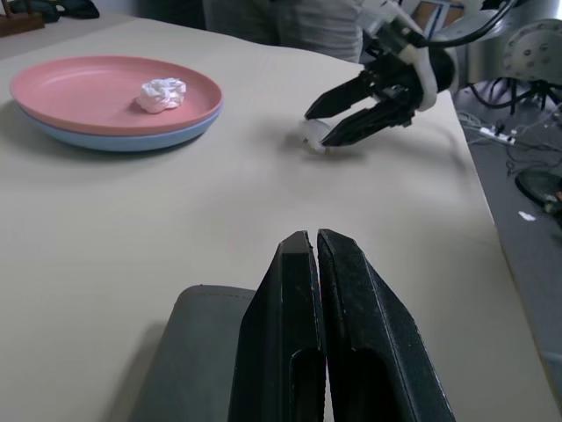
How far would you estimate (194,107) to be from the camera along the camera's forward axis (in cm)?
38.1

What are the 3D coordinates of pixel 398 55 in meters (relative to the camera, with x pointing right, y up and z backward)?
(0.106, 0.142, -0.309)

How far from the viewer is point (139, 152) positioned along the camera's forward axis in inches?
12.64

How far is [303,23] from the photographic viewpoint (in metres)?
0.772

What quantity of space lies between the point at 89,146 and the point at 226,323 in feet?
0.695

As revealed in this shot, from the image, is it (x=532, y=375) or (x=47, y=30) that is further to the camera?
(x=47, y=30)

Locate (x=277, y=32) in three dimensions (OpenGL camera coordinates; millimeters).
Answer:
(-8, 446, -846)

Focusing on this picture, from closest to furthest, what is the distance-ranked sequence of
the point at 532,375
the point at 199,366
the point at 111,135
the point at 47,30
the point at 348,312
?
the point at 348,312
the point at 199,366
the point at 532,375
the point at 111,135
the point at 47,30

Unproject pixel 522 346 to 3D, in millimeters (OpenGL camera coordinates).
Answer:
(156, -87, -220)

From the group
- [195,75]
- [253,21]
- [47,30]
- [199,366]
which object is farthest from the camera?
[253,21]

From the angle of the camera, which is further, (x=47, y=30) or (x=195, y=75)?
(x=47, y=30)

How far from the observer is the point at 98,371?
171 mm

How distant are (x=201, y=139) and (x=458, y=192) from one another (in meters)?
0.265

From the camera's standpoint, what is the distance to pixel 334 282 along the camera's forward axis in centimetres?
7.0

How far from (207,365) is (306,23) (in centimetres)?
79.6

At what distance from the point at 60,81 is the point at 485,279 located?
45.4cm

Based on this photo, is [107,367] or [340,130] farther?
[340,130]

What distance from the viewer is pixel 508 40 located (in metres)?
0.318

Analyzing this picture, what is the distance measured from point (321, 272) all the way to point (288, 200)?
8.64 inches

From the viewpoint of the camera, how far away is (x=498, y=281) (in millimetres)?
261

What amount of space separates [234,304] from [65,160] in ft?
0.733

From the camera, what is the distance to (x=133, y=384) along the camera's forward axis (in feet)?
0.548

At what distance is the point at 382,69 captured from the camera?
0.330 meters
